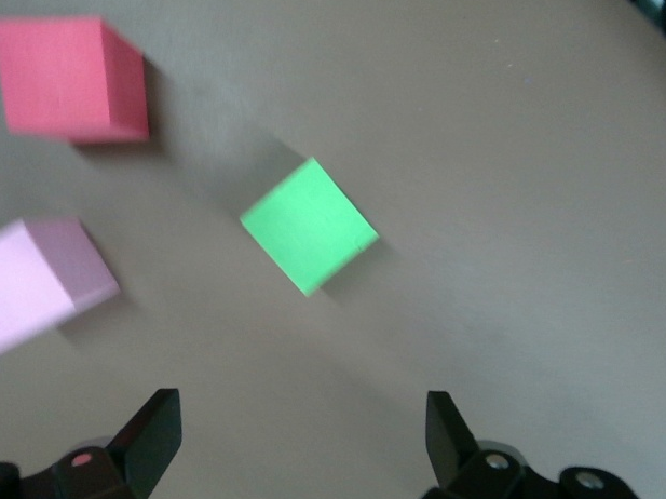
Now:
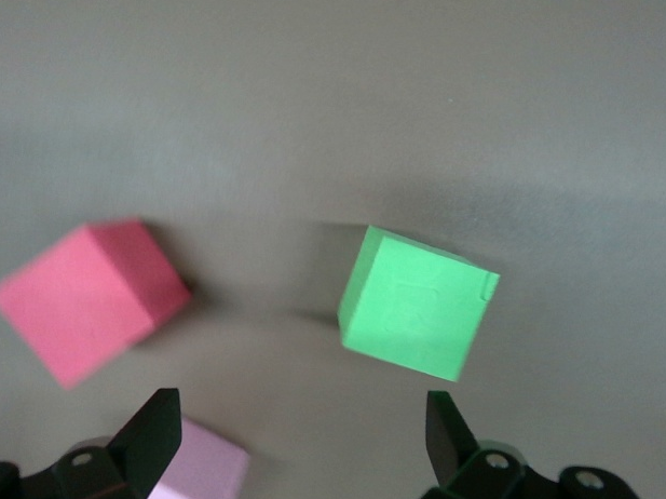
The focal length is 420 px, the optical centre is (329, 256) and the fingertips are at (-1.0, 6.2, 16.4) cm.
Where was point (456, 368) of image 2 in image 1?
[311, 284]
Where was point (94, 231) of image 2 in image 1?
[104, 30]
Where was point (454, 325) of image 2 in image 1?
[326, 251]
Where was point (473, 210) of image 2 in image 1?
[391, 196]
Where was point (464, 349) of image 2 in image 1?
[325, 273]
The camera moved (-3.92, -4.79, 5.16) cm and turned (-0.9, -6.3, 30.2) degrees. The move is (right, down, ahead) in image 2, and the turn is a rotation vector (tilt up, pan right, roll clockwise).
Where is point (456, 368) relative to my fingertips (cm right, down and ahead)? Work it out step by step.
In image 1: (311, 284)
Lens distortion: small
With the camera's turn undone = (311, 284) rotated by (0.9, 6.3, -30.2) degrees = (370, 271)
Parallax in y = 271 − 368 = -97 px
Pixels from centre = 271 − 256 = 15 px
Depth = (focal length × move down − pixels from centre × move ahead) / parallax = (420 × (-4.79) − 15 × 5.16) / (-97) = (-2011.8 − 77.4) / (-97) = -2089.2 / (-97) = 21.5 cm
Right of the camera = (x − centre x) × depth / focal length = (456 − 329) × 21.5 / 420 = 6.5 cm
Down from the camera = (y − centre y) × depth / focal length = (368 − 256) × 21.5 / 420 = 5.7 cm
From the fingertips = (right, down, depth) − fingertips = (6.5, 5.7, 21.5) − (-1.0, 6.2, 16.4) = (7.5, -0.5, 5.1) cm
Between the fingers? no
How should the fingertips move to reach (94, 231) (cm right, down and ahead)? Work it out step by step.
In image 1: (104, 30)
Lens distortion: small
With the camera's turn undone = (104, 30) rotated by (0.9, 6.3, -30.2) degrees = (79, 161)
Parallax in y = 161 − 231 = -70 px
Pixels from centre = 161 − 256 = -95 px
Depth = (focal length × move down − pixels from centre × move ahead) / parallax = (420 × (-4.79) − (-95) × 5.16) / (-70) = (-2011.8 − (-490.2)) / (-70) = -1521.6 / (-70) = 21.7 cm
Right of the camera ≈ -12.3 cm
Down from the camera ≈ -1.3 cm
From the fingertips = (right, down, depth) − fingertips = (-12.3, -1.3, 21.7) − (-1.0, 6.2, 16.4) = (-11.3, -7.5, 5.3) cm
Between the fingers? no
